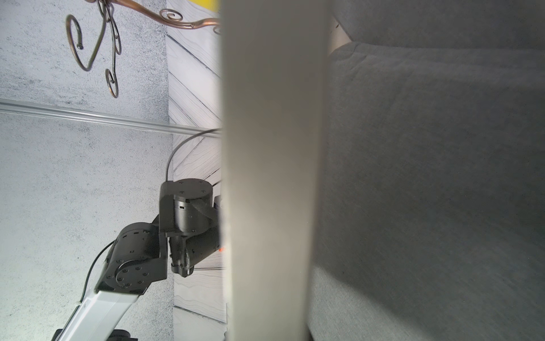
<question>The spot at pixel (438,235) — depth? Reply in plain English.</question>
<answer>The image puts the spot at pixel (438,235) at a depth of 12.8 centimeters.</answer>
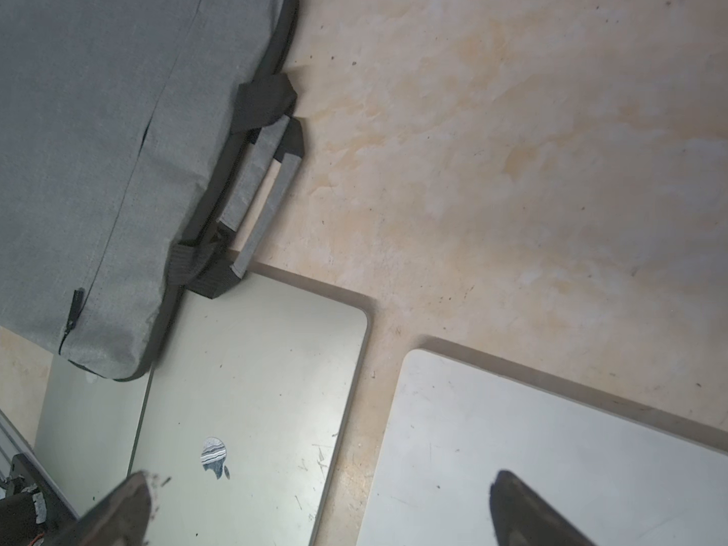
<question>The silver laptop @ (262,383) — depth? Reply in plain English.</question>
<answer>The image puts the silver laptop @ (262,383) at a depth of 26.7 centimeters.</answer>
